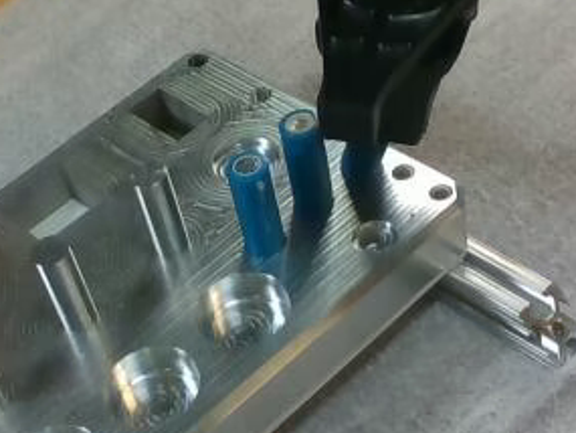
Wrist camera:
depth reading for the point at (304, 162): 526mm
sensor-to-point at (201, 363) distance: 500mm
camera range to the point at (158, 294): 530mm
